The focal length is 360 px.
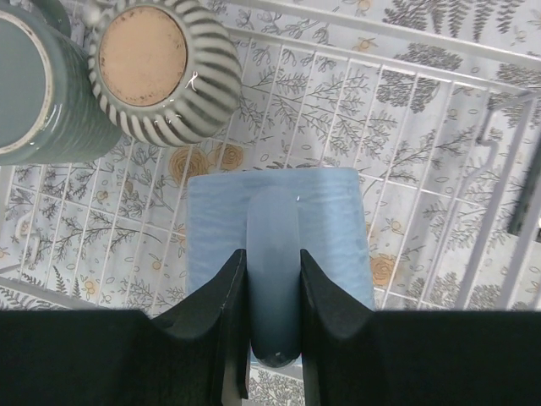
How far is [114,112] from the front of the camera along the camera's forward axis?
23.7cm

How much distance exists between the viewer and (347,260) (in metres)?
0.162

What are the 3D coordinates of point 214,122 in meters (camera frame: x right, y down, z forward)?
(-0.038, -0.054, 0.247)

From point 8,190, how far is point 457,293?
1.364 ft

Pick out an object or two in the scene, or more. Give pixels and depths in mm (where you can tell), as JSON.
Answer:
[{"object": "smooth pale-blue mug", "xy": [325, 222], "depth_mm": 158}, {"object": "white wire dish rack", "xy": [503, 199]}]

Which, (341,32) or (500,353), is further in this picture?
(341,32)

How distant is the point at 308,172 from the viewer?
158 mm

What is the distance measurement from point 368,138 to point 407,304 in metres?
0.155

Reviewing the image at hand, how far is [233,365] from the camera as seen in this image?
0.319 ft

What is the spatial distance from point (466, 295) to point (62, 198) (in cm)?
40.0

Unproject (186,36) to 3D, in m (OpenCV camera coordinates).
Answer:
(-0.050, -0.099, 0.218)

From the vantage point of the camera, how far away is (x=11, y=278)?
390 millimetres

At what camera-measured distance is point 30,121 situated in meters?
0.229

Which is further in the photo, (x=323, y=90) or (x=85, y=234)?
(x=85, y=234)

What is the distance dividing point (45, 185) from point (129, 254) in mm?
114

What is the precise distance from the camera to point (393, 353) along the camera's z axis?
0.037m

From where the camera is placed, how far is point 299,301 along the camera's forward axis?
116 mm

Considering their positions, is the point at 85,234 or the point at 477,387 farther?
the point at 85,234
